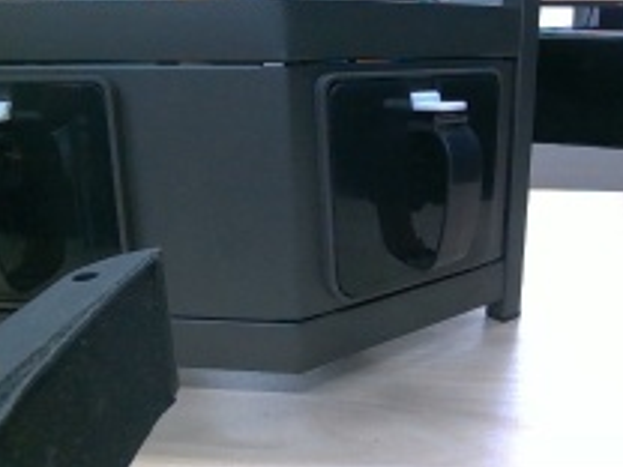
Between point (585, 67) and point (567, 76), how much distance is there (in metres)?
0.03

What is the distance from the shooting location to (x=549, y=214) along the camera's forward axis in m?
0.43

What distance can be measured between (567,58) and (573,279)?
71.4 cm

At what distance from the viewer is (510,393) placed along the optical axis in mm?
204

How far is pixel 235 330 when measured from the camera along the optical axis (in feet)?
0.64

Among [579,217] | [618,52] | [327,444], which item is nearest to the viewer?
[327,444]

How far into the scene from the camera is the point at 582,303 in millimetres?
274

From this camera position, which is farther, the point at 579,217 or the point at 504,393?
the point at 579,217

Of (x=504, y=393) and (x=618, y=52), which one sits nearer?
(x=504, y=393)

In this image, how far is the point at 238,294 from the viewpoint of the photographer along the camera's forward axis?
7.59 inches

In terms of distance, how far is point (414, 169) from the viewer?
7.59 inches

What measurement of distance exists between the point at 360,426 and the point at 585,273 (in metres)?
0.18

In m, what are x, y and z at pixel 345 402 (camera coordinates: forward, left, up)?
(0.205, -0.011, -0.053)

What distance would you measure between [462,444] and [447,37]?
121 millimetres

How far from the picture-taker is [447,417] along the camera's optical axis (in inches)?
7.64

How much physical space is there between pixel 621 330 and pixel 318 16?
174 mm

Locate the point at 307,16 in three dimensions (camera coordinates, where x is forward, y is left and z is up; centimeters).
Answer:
(16.9, 0.1, 5.6)

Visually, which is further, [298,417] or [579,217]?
[579,217]

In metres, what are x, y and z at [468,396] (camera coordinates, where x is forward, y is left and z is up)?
(0.205, -0.051, -0.053)

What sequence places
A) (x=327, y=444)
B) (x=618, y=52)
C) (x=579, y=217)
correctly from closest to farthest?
(x=327, y=444)
(x=579, y=217)
(x=618, y=52)

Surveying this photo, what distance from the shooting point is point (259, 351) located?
195 mm

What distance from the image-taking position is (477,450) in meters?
0.18
